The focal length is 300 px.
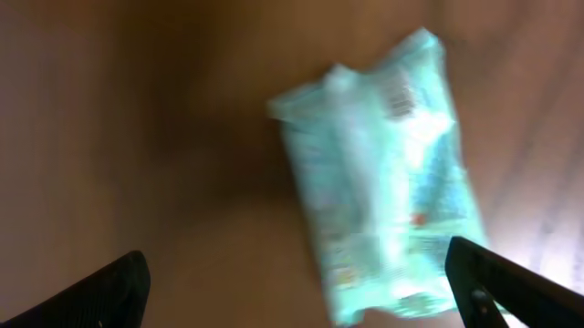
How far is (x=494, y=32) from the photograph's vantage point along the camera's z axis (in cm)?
14.7

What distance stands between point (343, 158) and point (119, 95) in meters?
0.168

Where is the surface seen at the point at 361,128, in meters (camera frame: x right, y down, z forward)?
(0.039, -0.018, 0.160)

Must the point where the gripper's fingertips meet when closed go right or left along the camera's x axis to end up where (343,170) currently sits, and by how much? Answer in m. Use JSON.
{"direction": "right", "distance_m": 0.031}

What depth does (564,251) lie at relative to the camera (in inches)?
5.65

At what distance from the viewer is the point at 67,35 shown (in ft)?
0.744

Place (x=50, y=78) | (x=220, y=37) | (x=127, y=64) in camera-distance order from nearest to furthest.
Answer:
(x=220, y=37) → (x=127, y=64) → (x=50, y=78)

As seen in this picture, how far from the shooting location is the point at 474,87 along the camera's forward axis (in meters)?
0.151

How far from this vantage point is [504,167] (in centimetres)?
14.9

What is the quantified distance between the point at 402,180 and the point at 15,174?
309 mm

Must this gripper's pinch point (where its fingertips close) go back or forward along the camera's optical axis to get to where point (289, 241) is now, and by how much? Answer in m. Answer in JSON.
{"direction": "forward", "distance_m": 0.088}

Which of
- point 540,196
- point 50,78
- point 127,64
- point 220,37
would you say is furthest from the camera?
point 50,78

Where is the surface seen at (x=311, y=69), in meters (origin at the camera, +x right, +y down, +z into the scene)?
(0.013, -0.055, 0.174)

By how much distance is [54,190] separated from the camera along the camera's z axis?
0.239 meters

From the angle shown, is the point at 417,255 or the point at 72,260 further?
the point at 72,260

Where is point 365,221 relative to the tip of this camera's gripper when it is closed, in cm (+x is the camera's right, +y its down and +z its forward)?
(4.3, -0.2, 7.0)

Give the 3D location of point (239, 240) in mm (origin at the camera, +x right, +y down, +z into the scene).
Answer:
(-32, 50, 193)

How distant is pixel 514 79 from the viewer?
0.146 metres

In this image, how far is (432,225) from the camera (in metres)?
0.158

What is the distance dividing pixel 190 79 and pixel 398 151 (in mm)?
139

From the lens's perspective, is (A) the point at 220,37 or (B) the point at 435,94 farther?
(A) the point at 220,37

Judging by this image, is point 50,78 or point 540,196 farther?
point 50,78

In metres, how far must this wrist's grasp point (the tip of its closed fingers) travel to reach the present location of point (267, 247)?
0.096

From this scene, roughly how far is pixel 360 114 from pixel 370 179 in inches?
1.42

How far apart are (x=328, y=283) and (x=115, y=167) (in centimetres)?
17.3

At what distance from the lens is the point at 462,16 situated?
152 mm
